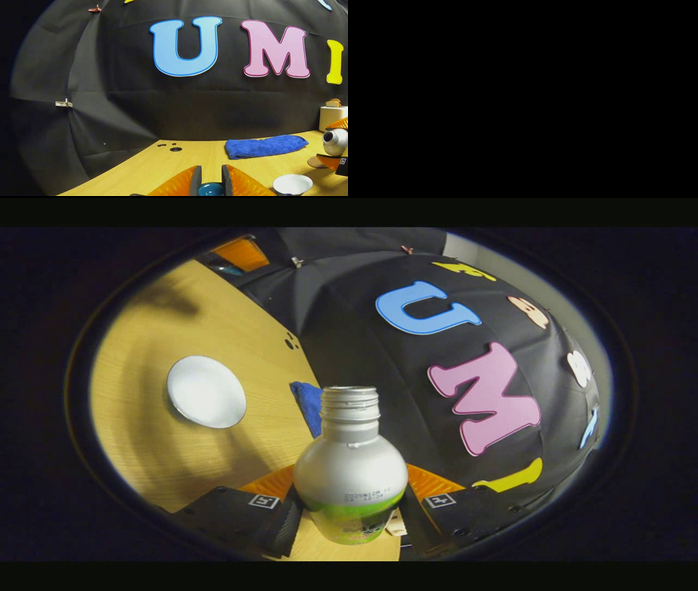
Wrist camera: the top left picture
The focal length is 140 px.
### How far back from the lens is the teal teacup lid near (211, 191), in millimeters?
About 89 mm from the camera.

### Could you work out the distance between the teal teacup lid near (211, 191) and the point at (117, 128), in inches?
I get 27.0 in.

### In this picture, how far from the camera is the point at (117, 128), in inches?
About 26.8 in.

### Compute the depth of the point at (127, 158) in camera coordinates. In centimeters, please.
The depth is 64.1 cm.

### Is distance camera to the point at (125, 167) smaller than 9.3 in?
Nope

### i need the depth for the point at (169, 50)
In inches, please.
Looks like 23.2 in.

